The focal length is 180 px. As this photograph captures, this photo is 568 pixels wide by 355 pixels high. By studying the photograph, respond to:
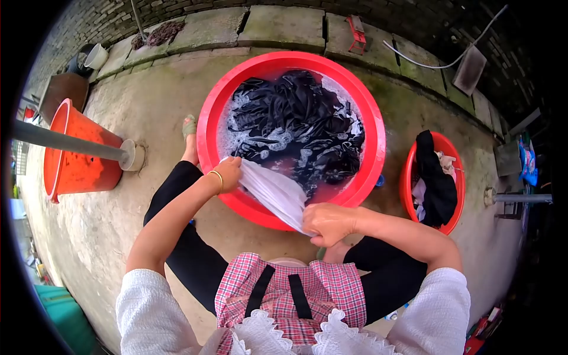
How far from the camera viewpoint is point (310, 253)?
763mm

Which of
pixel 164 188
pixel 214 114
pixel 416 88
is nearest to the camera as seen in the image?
pixel 164 188

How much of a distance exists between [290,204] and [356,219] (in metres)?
0.190

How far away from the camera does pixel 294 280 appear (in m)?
0.432

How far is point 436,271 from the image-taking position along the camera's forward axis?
19.4 centimetres

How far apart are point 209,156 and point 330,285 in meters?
0.557

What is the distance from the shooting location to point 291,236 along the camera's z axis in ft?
2.585

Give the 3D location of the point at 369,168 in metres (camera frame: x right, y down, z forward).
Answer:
(0.312, -0.029, 0.659)

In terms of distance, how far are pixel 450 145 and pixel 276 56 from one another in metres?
1.016

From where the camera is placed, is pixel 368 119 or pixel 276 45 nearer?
pixel 368 119

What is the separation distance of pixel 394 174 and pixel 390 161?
67 mm

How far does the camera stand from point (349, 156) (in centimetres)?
67.8

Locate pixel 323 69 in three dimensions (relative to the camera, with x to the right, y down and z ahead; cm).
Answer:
(15.9, -48.7, 71.9)

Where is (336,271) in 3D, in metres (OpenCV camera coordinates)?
(0.137, 0.270, 0.458)

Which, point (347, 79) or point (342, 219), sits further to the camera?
point (347, 79)

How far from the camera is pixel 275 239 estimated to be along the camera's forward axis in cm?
77.1

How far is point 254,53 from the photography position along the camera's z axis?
858 mm

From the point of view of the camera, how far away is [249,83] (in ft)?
2.268

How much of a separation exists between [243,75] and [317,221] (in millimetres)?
694

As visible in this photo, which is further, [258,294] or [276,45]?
[276,45]

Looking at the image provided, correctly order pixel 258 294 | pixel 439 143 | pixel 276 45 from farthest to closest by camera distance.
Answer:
pixel 276 45
pixel 439 143
pixel 258 294

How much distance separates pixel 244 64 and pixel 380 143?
0.639 metres

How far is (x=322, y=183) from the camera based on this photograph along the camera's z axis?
69.8cm
